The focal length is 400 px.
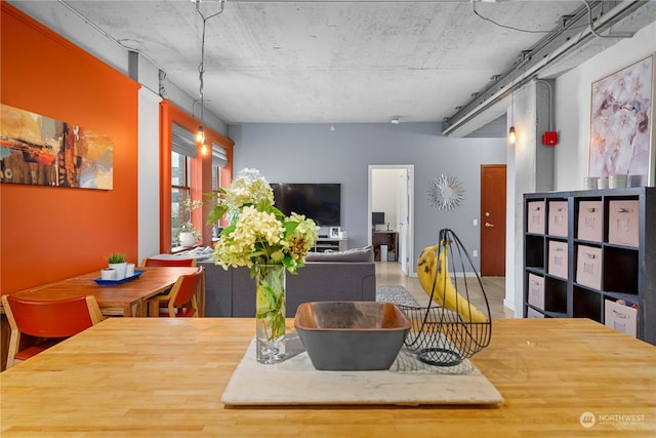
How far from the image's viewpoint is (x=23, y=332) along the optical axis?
2.04 metres

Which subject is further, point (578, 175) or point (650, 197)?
point (578, 175)

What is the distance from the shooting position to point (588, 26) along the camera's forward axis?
2.85m

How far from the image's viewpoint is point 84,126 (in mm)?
3127

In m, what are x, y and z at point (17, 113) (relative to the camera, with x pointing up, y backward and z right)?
(0.64, -2.43, -1.88)

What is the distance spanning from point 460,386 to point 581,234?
254 centimetres

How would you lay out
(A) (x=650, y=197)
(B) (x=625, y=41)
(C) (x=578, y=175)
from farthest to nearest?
(C) (x=578, y=175) → (B) (x=625, y=41) → (A) (x=650, y=197)

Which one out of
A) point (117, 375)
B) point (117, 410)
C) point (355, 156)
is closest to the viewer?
point (117, 410)

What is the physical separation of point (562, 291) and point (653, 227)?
1.23m

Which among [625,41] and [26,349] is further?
[625,41]

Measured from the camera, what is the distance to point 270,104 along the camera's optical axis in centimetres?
597

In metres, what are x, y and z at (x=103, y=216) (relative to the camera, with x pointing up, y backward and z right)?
(0.02, -3.37, -1.90)

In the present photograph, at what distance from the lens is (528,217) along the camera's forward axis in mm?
3676

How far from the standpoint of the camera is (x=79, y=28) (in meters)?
3.17

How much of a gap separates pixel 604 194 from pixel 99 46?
406cm

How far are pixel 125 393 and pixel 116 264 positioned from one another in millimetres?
2133

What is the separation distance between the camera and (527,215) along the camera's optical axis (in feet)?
12.1

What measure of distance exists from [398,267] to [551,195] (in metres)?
5.14

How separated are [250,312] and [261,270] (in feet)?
9.44

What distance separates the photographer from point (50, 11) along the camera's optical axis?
2844 millimetres

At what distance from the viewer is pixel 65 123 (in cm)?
288

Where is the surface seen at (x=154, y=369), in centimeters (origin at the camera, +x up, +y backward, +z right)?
(-38, -100, -43)

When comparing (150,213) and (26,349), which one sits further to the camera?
(150,213)
